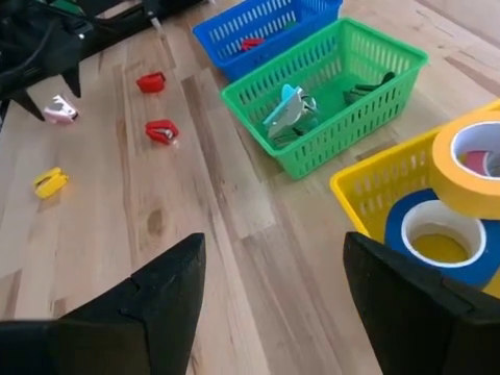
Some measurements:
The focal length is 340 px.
Question: How far is the blue bin located at 260,19 beyond where the jaws currently end, along the gripper axis?
A. 15.6 in B. 8.2 in
Answer: A.

Question: Where along the depth axis is the tape located at 485,197, counting from the camera?
A. 6.8 in B. 11.3 in C. 2.4 in D. 4.1 in
Answer: A.

Question: How far is the fingertip position from the yellow bin located at 370,185?
A. 11.5 in B. 3.2 in C. 6.1 in
Answer: C.

